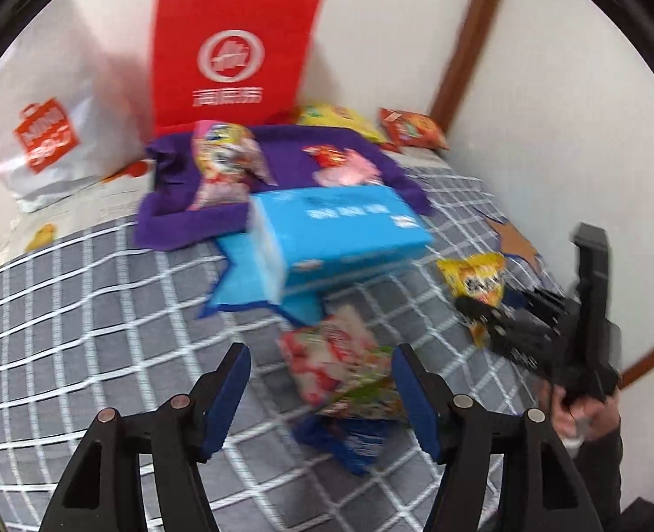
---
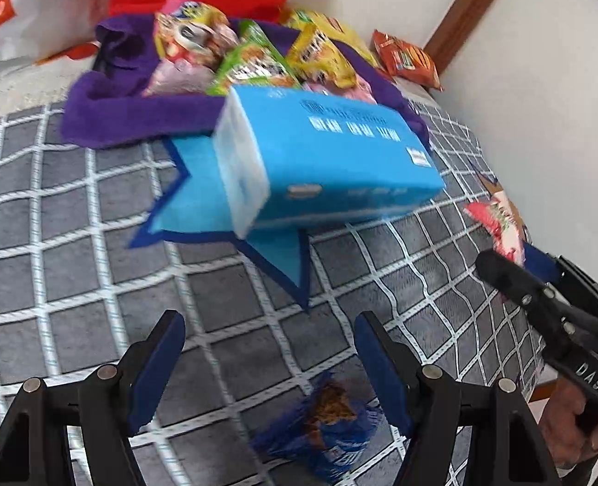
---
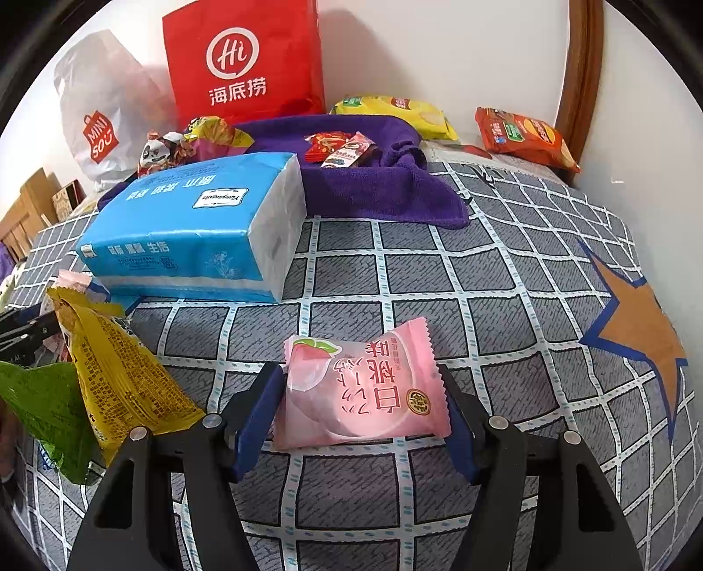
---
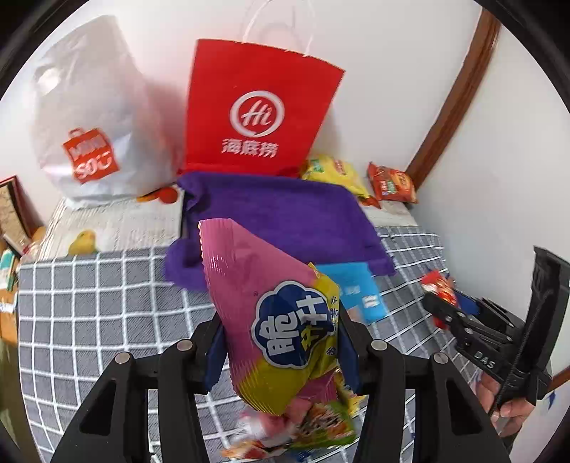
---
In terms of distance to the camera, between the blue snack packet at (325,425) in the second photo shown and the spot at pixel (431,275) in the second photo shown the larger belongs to the spot at pixel (431,275) in the second photo shown.
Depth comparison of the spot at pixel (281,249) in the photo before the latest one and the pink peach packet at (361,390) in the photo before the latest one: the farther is the spot at pixel (281,249) in the photo before the latest one.
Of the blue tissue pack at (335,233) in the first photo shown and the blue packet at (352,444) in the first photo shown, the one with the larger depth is the blue tissue pack.
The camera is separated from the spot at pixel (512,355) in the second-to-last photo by 121 mm.
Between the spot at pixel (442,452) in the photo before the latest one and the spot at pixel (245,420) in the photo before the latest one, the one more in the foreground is the spot at pixel (245,420) in the photo before the latest one.
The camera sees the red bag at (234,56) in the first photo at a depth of 276 mm.
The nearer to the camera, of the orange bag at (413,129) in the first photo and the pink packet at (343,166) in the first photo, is the pink packet.
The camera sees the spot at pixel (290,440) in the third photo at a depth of 95 mm.
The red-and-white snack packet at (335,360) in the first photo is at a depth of 188 mm.
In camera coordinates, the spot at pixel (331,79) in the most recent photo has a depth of 263 mm.
